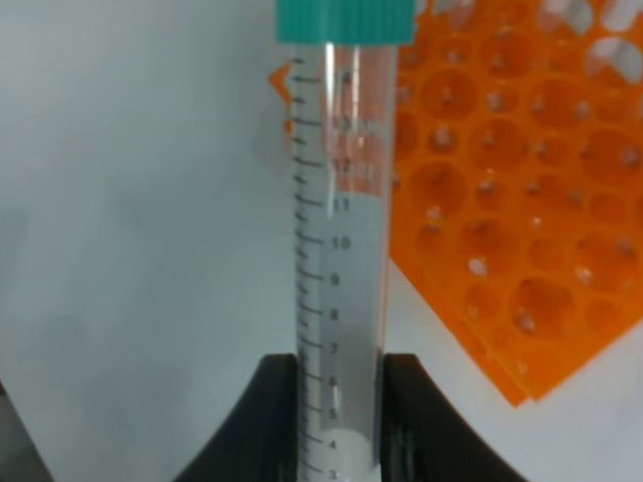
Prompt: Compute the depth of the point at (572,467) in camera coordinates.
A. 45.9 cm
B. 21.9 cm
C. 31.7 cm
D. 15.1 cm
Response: C

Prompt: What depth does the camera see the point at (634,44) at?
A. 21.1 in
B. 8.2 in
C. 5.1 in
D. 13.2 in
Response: D

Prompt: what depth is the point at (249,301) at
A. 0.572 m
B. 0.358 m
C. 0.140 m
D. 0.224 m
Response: B

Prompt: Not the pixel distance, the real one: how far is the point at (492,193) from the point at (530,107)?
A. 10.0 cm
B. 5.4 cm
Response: B

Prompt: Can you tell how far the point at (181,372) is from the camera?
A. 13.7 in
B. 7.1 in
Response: A

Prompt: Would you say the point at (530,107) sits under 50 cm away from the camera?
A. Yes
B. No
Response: A

